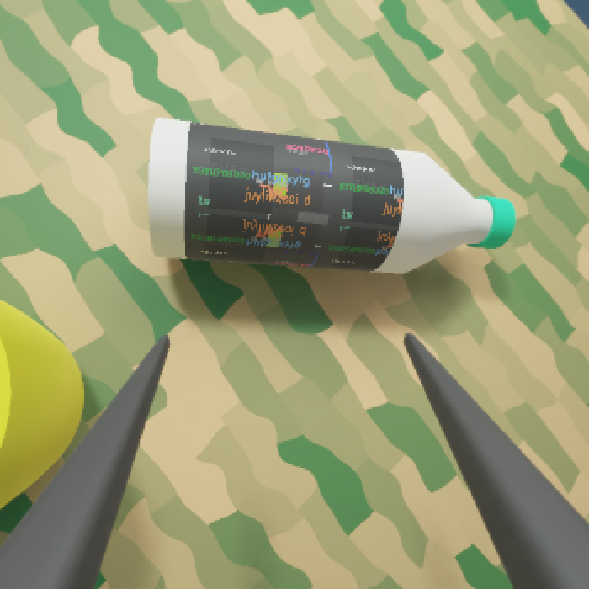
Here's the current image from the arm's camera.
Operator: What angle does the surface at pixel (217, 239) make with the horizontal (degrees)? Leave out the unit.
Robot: 65
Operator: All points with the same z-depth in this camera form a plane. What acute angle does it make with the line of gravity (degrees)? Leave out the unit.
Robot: 71
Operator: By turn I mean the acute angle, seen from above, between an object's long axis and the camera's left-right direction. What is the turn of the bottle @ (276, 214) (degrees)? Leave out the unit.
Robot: 0
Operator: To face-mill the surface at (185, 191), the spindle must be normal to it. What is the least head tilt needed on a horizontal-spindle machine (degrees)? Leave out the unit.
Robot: 64
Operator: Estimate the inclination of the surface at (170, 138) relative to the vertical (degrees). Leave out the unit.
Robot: 75
